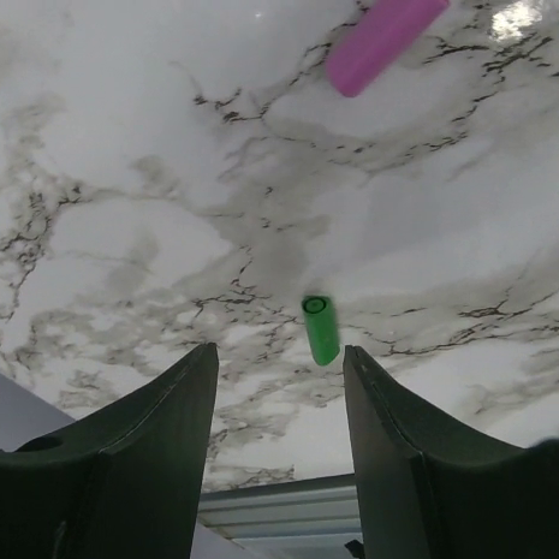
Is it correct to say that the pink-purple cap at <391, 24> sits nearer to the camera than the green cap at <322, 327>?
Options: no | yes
yes
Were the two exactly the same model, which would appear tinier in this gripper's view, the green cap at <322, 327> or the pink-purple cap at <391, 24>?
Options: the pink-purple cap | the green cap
the green cap
